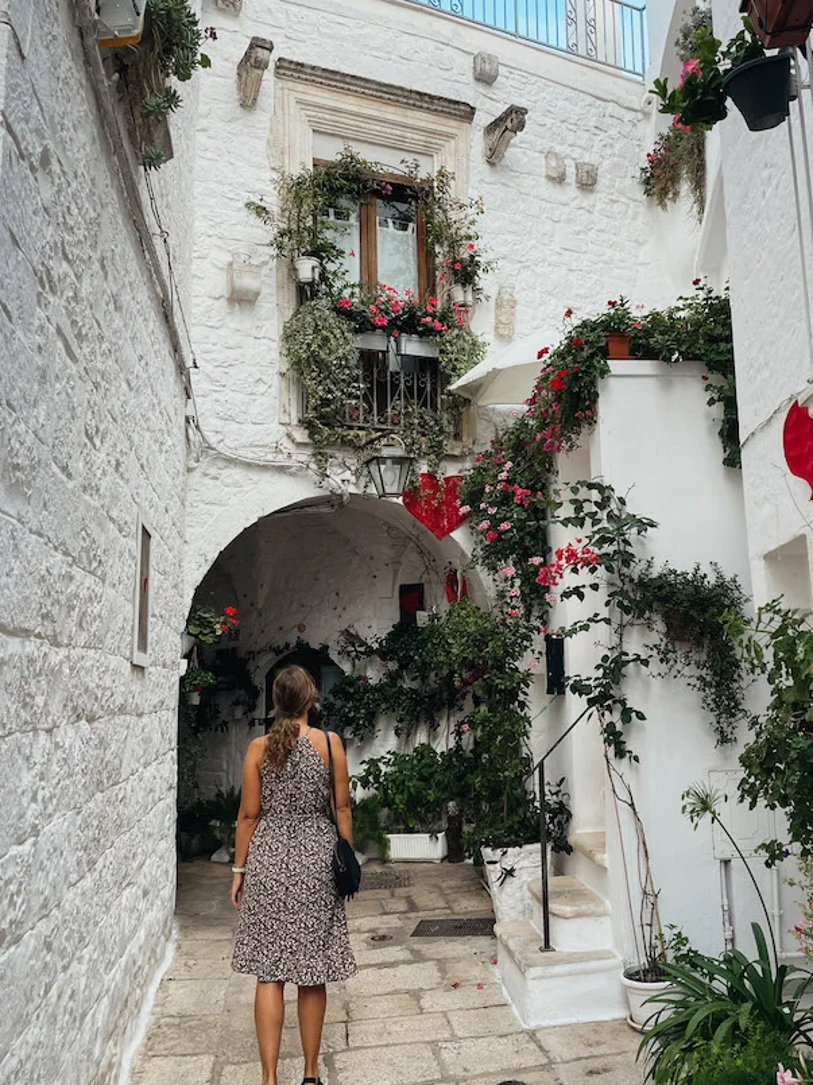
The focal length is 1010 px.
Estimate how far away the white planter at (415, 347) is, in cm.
822.7
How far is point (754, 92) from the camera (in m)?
2.88
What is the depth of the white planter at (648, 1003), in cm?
477.0
